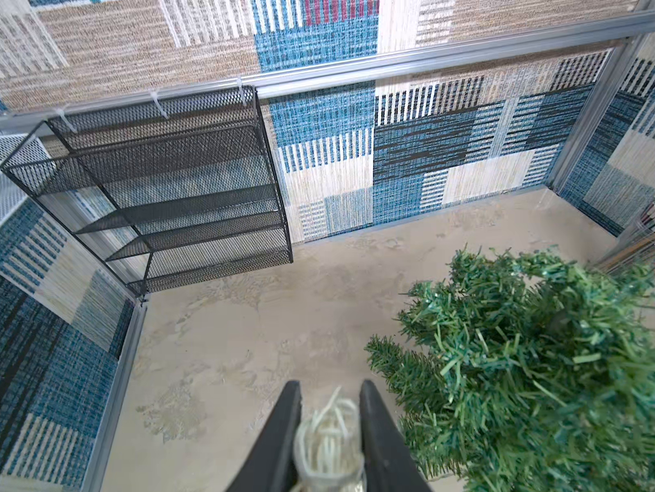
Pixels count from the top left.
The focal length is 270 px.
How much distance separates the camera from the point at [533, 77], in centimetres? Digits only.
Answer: 60.6
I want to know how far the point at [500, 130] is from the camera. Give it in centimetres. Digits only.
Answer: 68.1
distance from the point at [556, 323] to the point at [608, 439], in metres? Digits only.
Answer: 0.065
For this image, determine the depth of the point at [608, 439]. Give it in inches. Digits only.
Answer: 6.5
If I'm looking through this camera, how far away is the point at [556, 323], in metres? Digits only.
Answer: 0.194
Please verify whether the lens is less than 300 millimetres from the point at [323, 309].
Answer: No.
